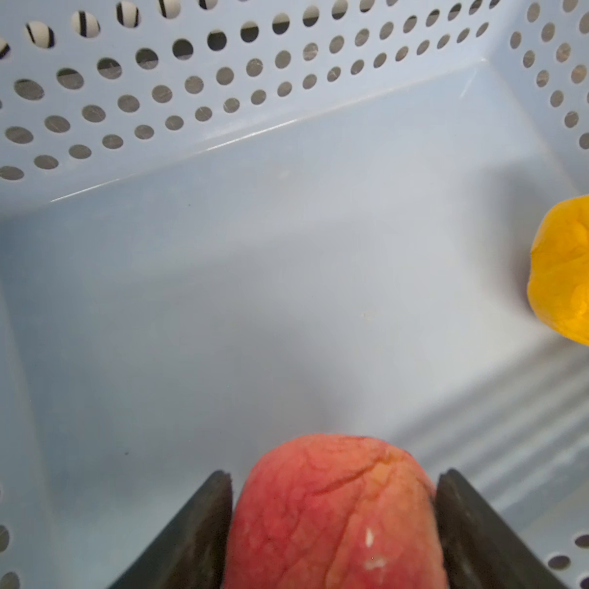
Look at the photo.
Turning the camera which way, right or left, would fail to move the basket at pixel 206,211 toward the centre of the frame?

Right.

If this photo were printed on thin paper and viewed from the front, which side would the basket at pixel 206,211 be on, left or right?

Left.

